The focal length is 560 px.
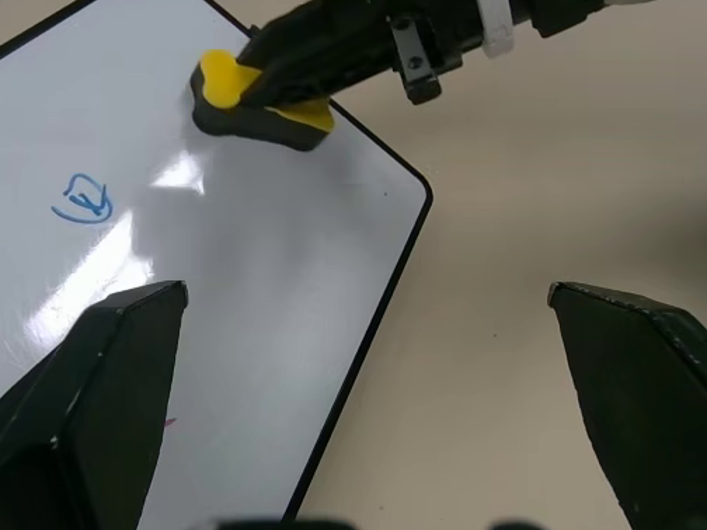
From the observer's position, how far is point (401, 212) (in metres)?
0.303

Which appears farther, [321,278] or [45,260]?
[321,278]

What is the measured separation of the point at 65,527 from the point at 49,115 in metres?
0.197

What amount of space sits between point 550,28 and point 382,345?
0.152 m

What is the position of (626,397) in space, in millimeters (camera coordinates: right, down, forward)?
(39, 19, 82)

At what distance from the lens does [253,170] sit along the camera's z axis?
0.258 m

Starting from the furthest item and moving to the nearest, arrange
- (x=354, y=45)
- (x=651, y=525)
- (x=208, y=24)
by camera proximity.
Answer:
(x=208, y=24) > (x=354, y=45) > (x=651, y=525)

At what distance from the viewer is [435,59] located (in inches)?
8.81

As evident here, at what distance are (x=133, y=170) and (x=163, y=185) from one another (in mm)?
13

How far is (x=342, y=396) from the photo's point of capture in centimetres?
23.7

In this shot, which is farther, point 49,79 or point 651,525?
point 49,79

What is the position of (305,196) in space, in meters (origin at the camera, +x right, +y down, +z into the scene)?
(-0.024, -0.033, 0.269)

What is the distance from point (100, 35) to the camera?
0.240 m

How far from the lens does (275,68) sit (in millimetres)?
235

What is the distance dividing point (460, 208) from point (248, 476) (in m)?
0.193

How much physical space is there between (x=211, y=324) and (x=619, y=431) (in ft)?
0.540

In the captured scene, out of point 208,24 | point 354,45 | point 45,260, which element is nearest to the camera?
point 45,260

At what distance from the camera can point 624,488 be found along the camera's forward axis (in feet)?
0.269

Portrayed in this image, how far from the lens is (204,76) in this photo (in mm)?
239

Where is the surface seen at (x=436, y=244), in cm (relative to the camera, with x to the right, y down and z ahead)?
(4.5, -1.1, 30.6)

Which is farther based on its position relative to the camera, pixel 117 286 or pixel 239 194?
pixel 239 194

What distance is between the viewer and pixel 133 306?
0.078 metres

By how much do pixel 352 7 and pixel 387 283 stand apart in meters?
0.127
